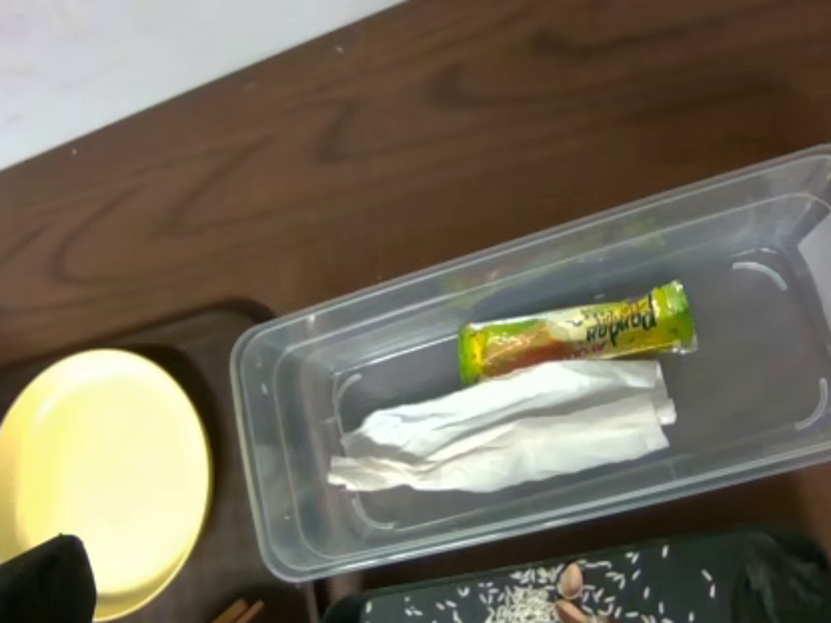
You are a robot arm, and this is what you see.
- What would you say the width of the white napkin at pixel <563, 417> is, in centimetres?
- Around 6 centimeters
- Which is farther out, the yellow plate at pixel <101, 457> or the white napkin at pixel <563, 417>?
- The yellow plate
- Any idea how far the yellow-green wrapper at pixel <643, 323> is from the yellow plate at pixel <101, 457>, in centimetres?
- Around 38 centimeters
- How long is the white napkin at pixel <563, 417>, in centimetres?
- Around 20 centimeters
